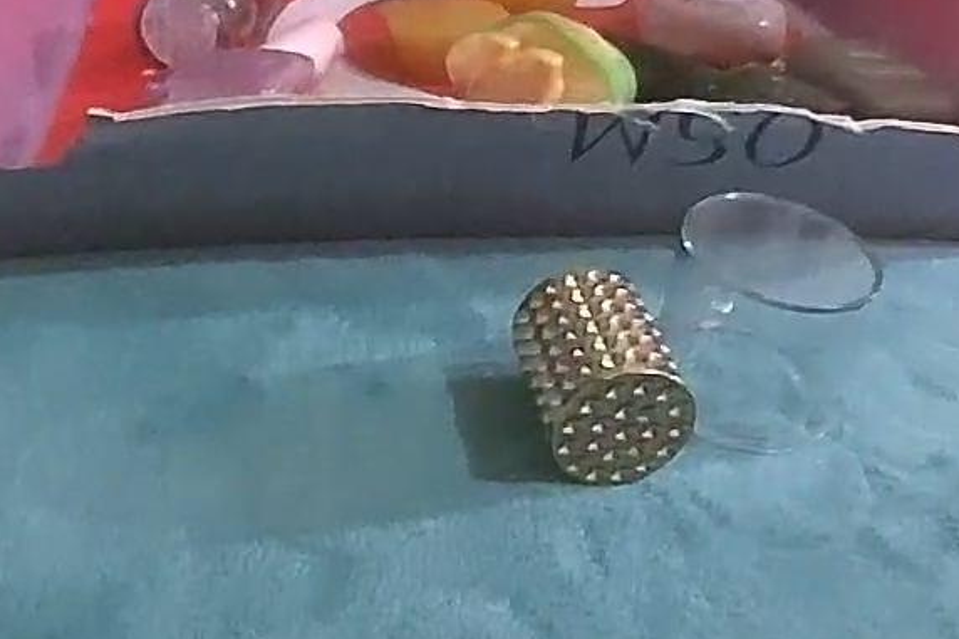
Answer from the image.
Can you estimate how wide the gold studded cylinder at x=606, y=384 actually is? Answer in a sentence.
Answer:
That'd be about 0.9 inches.
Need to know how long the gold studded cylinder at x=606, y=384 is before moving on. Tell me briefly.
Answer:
1.5 inches, roughly.
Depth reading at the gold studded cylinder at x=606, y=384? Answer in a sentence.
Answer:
The camera is 6.4 inches from the gold studded cylinder at x=606, y=384.
